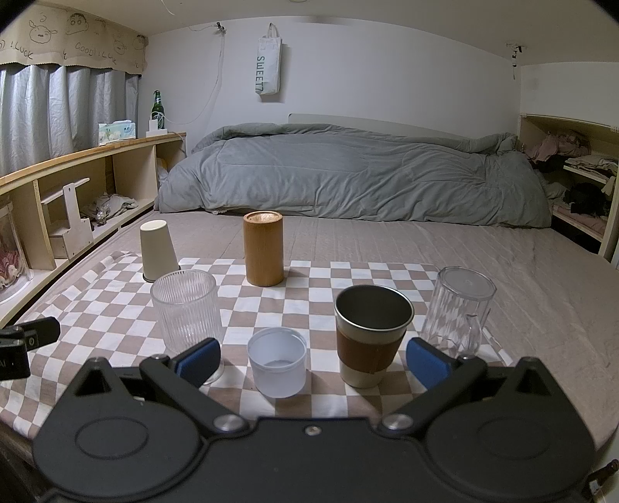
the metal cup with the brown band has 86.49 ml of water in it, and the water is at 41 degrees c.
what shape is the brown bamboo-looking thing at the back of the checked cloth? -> it's a tall, straight cylinder.
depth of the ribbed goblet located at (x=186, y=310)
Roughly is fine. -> 10 inches
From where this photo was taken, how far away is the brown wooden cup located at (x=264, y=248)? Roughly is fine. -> 19 inches
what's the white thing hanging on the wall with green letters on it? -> a tote bag
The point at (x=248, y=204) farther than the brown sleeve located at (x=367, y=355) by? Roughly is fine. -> 31 inches
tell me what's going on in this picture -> a black gripper with blue pads is in front of several cups and glasses on a checked cloth, with a bed and a grey duvet behind them.
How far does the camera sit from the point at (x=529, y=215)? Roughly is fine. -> 43 inches
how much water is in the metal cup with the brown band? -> there's 86.49 ml of water in it.
